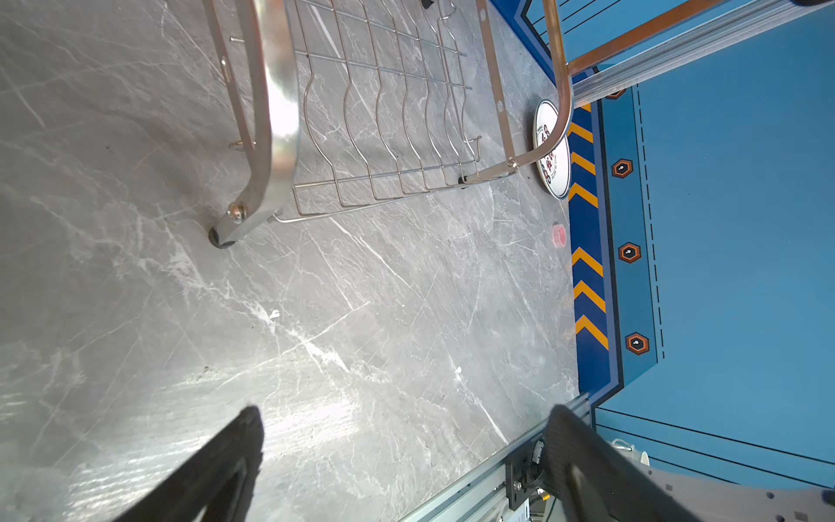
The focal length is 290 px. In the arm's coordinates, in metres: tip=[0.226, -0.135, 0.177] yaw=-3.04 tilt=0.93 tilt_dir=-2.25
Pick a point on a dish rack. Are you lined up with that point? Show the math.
Dish rack: pixel (401, 58)
Where the gripper would land, going straight down: (245, 356)
Offset right in the picture ≈ 0.147 m
Offset up in the picture ≈ 0.305 m
Picture right, in the arm's axes = (cos(yaw), sin(yaw)) = (cos(-3.04), sin(-3.04)) = (-0.995, -0.101)
Picture up, in the arm's axes = (-sin(yaw), cos(yaw)) = (0.101, -0.995)
Move = offset right · picture right + offset up · picture up = 0.147 · (-0.995, -0.101) + 0.305 · (0.101, -0.995) = (-0.115, -0.318) m
Goal = tip + move = (0.226, -0.135) + (-0.115, -0.318) = (0.111, -0.453) m
Length of the move = √((-0.115)² + (-0.318)²) = 0.338 m
Lined up (within 0.02 m)? 0.338 ≥ 0.02, so no
